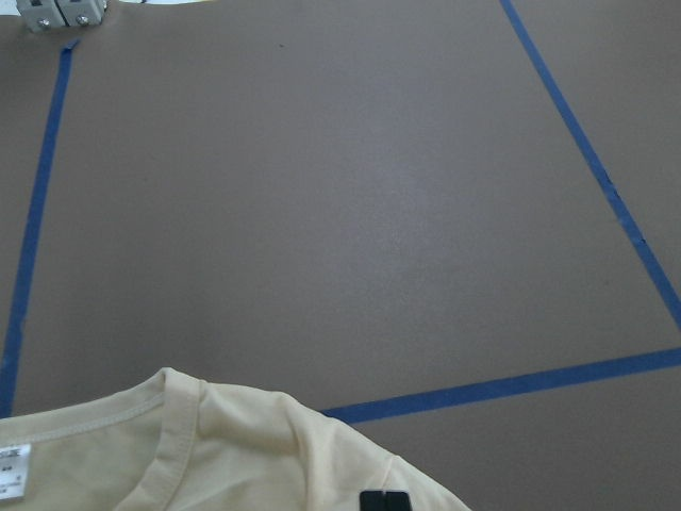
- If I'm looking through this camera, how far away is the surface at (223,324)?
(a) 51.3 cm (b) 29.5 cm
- b
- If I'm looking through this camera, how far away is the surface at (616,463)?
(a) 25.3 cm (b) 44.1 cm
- a
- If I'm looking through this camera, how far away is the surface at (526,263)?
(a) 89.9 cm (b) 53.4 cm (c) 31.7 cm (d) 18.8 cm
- c
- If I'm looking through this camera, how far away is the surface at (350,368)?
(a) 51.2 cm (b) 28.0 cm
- b
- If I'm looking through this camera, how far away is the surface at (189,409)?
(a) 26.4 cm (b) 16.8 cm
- a
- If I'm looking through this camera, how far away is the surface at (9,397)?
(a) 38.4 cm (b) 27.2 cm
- b
